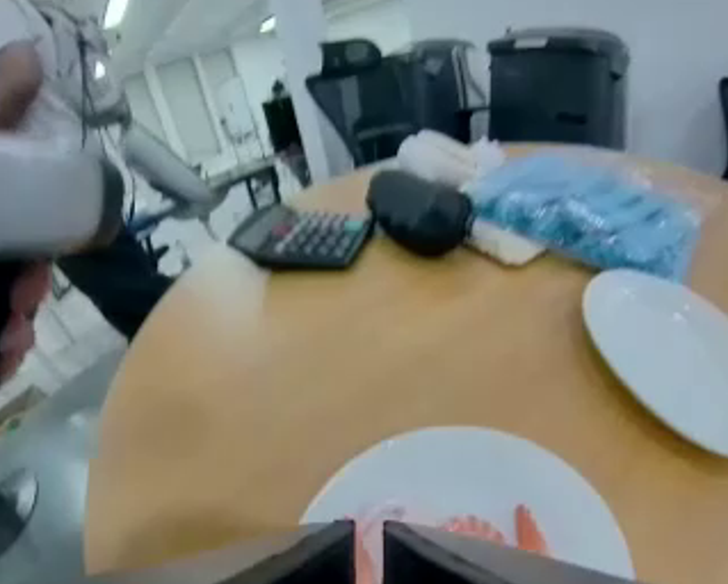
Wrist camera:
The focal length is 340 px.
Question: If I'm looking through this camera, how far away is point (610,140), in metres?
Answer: 1.23 metres.

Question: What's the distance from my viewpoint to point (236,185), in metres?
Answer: I'd estimate 1.99 metres.

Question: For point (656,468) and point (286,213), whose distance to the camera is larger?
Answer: Point (286,213) is more distant.

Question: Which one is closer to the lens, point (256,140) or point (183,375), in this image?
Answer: Going with point (183,375).

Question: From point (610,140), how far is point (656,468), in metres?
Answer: Close to 1.59 metres.

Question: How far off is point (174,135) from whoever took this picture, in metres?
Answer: That's 4.69 metres.

